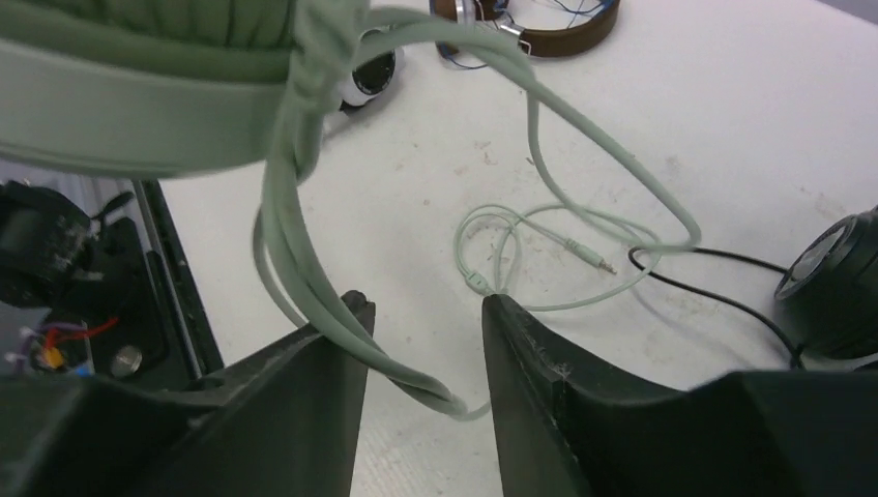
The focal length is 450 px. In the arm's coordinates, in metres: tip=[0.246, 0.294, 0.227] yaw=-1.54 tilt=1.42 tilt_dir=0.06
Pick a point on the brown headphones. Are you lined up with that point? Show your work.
Brown headphones: pixel (568, 41)
Going straight down, the gripper lands at: (426, 302)
Error right in the picture ≈ 0.114 m
Error up in the picture ≈ 0.379 m
Picture right, in the arm's axes = (cos(yaw), sin(yaw)) = (cos(-1.54), sin(-1.54)) = (0.031, -1.000)
Picture up, in the arm's axes = (-sin(yaw), cos(yaw)) = (1.000, 0.031)
Move = error right × picture right + error up × picture up = 0.114 × (0.031, -1.000) + 0.379 × (1.000, 0.031) = (0.383, -0.102) m
New position = tip + move = (0.246, 0.294) + (0.383, -0.102) = (0.629, 0.192) m
Length of the move = √(0.383² + (-0.102)²) = 0.396 m
Lined up (within 0.02 m)? 0.396 ≥ 0.02, so no
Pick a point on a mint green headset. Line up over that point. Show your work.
Mint green headset: pixel (159, 88)
Going straight down, the gripper lands at: (426, 302)
Error right in the picture ≈ -0.017 m
Error up in the picture ≈ -0.008 m, after correcting for the viewing angle (in raw pixels, the point is above the landing spot)
Picture right, in the arm's axes = (cos(yaw), sin(yaw)) = (cos(-1.54), sin(-1.54)) = (0.031, -1.000)
Picture up, in the arm's axes = (-sin(yaw), cos(yaw)) = (1.000, 0.031)
Move = error right × picture right + error up × picture up = -0.017 × (0.031, -1.000) + (-0.008) × (1.000, 0.031) = (-0.009, 0.017) m
New position = tip + move = (0.246, 0.294) + (-0.009, 0.017) = (0.237, 0.311) m
Length of the move = √((-0.009)² + 0.017²) = 0.019 m
Lined up before moving (within 0.02 m)? 0.019 < 0.02, so yes
